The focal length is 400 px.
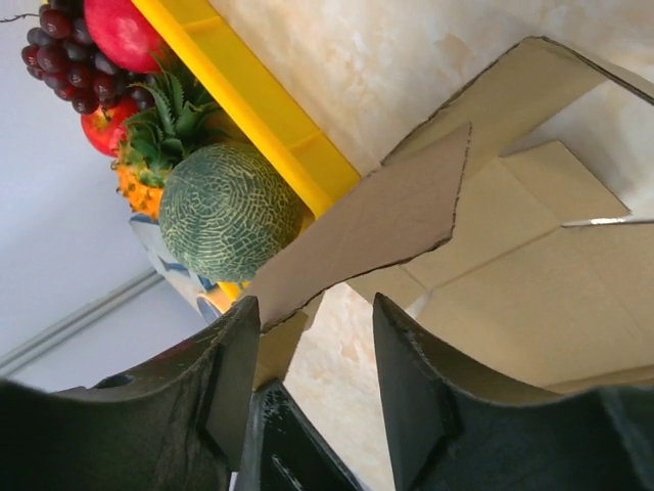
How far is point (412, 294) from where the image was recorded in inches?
13.00

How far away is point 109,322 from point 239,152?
2.180 feet

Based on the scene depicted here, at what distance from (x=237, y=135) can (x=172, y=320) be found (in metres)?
0.590

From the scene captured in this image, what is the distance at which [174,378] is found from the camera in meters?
0.074

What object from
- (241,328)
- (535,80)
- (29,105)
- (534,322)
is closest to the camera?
(241,328)

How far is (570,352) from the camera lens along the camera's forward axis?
0.855ft

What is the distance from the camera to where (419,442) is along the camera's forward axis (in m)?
0.081

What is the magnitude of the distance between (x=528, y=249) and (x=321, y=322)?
0.288 m

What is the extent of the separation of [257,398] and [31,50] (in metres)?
0.360

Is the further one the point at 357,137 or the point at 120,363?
the point at 120,363

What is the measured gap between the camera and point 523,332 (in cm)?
27.8

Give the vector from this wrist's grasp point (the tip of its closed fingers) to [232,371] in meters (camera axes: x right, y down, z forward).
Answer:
(-0.020, 0.010, -0.050)

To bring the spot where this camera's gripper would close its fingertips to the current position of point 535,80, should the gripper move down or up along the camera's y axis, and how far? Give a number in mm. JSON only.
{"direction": "up", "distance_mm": 101}

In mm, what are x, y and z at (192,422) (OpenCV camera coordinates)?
(-23, 30, 69)

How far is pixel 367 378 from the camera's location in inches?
19.03

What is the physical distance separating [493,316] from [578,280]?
6.8 centimetres

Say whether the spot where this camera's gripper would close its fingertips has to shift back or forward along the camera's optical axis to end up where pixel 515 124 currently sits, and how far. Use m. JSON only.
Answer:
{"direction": "forward", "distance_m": 0.054}

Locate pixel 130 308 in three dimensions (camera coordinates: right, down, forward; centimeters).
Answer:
(-41.4, 12.5, 83.9)

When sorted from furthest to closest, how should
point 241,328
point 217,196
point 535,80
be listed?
point 217,196 > point 535,80 > point 241,328

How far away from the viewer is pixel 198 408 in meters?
0.073

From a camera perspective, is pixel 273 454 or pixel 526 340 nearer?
pixel 273 454

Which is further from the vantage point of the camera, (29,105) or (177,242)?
(29,105)

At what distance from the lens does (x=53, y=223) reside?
61.3 centimetres

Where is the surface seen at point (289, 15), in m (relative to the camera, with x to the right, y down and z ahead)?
(-0.026, -0.165, 0.282)

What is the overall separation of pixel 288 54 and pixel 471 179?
0.166 m

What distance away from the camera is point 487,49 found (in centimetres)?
20.8

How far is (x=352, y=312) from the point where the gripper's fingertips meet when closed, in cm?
28.5
